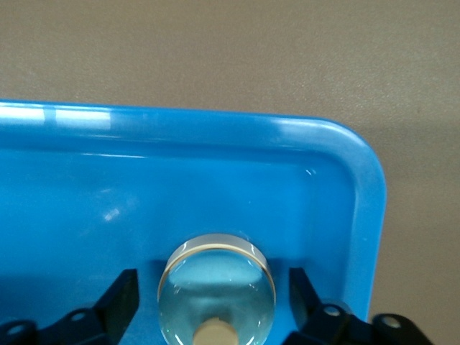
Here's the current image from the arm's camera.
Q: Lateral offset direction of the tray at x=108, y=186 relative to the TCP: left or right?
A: left
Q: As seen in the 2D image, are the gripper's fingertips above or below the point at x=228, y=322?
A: above
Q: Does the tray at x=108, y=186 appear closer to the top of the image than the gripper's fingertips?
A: yes
